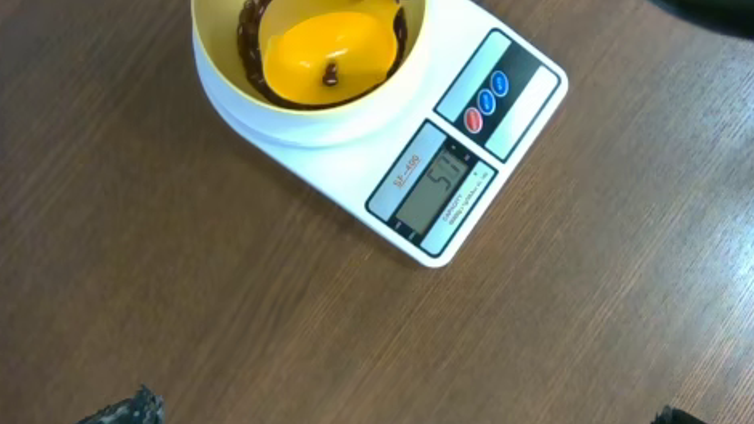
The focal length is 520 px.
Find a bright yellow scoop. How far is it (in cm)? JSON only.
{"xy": [328, 44], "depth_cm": 23.5}
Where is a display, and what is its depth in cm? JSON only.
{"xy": [435, 188], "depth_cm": 31.9}
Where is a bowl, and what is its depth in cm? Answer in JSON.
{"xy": [307, 126], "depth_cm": 29.0}
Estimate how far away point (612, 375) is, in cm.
32.8
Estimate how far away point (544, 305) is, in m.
0.332
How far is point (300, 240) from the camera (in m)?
0.334
